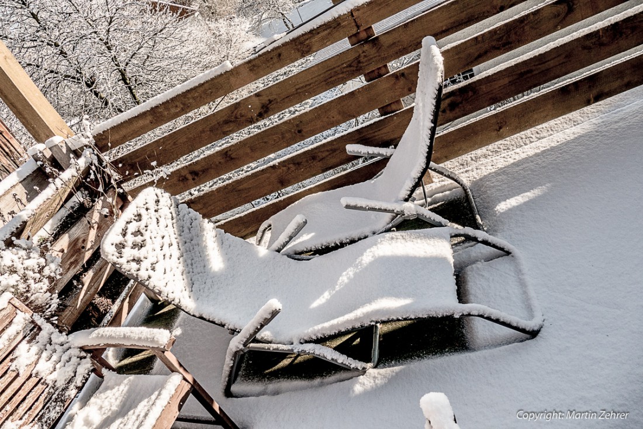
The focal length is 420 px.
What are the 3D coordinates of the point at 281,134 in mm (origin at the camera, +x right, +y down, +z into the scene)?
(-278, -554, 2887)

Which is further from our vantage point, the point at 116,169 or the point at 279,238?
the point at 116,169

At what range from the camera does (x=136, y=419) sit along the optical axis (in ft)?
5.30

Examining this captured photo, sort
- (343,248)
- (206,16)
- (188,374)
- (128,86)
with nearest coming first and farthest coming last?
(188,374), (343,248), (128,86), (206,16)

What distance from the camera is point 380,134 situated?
9.46 feet

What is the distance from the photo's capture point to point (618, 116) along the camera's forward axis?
2672 millimetres

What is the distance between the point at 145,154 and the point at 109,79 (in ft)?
23.7

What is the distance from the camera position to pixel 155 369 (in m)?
2.54

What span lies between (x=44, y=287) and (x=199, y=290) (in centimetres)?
98

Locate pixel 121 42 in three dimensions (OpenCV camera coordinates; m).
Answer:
(-4.27, -3.68, 8.88)

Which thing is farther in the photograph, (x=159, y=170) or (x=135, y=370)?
(x=159, y=170)

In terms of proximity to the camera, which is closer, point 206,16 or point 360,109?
point 360,109

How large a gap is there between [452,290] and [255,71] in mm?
1820

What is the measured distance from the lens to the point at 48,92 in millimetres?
8719

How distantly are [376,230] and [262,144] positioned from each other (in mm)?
1129

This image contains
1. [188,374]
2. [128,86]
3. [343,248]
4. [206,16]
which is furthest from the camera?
[206,16]

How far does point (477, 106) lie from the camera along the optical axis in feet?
9.12

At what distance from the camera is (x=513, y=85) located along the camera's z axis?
2703 millimetres

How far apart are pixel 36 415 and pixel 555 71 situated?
3325mm

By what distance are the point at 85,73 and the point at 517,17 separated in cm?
872

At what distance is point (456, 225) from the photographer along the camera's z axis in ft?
8.63

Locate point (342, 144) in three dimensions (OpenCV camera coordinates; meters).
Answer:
(0.15, -0.50, 2.92)

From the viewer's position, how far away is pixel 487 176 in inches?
112
